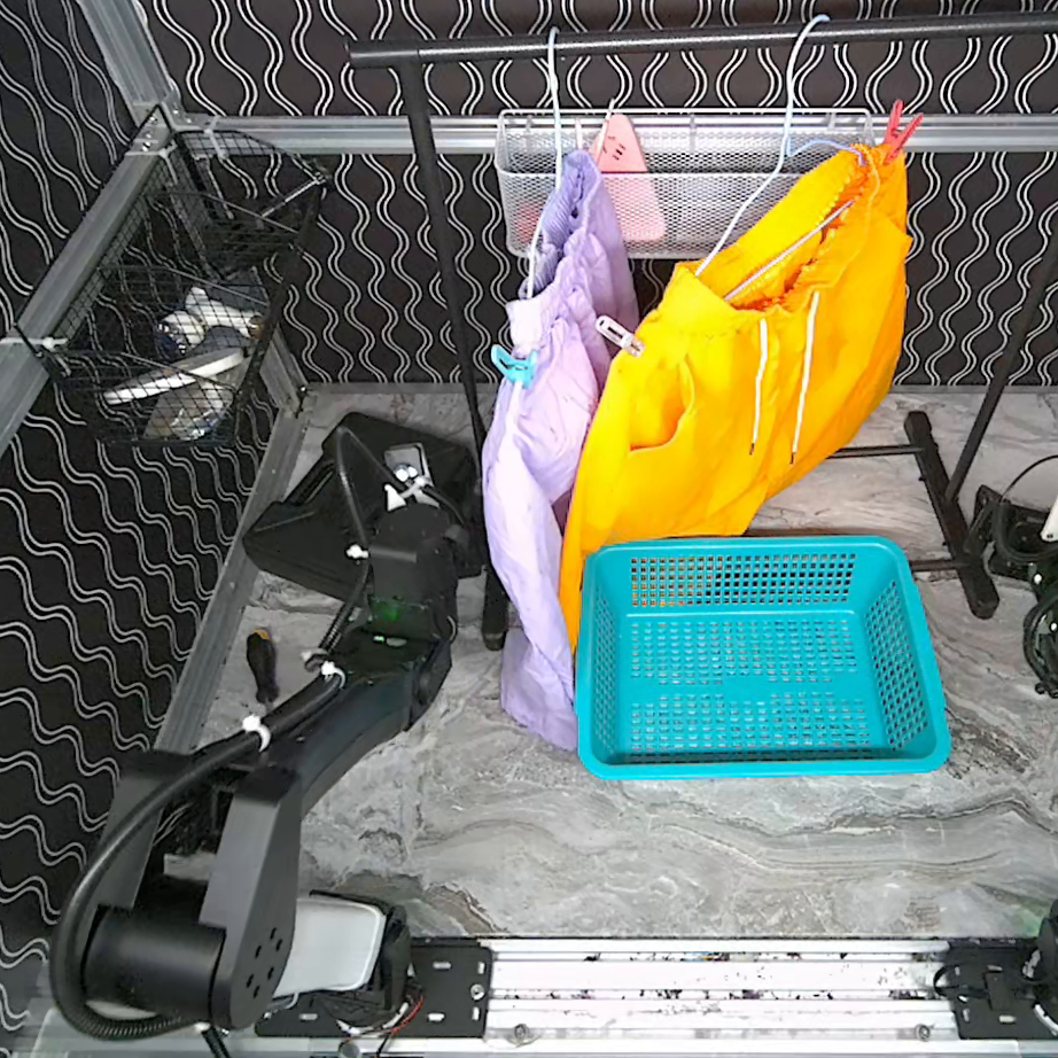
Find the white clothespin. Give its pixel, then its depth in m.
(608, 327), 0.634 m
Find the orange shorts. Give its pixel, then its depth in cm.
(752, 374), 80.6 cm
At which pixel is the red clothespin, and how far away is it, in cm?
(899, 137), 79.3 cm
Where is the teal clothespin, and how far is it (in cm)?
(514, 367), 57.6 cm
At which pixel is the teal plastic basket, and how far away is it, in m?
(701, 658), 0.972 m
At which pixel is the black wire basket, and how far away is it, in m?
(158, 340), 0.860 m
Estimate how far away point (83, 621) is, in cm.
81.4
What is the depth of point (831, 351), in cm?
91.5
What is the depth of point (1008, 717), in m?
0.927
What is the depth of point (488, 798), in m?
0.870
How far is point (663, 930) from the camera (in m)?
0.796
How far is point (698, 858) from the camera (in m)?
0.840
